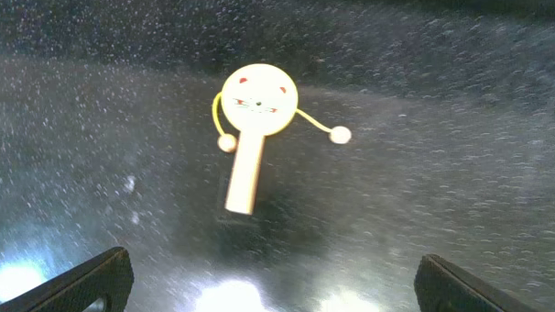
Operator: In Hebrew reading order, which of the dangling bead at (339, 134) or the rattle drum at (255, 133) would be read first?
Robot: The dangling bead.
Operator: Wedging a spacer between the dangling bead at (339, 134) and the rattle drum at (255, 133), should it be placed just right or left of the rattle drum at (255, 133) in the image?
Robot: Right.
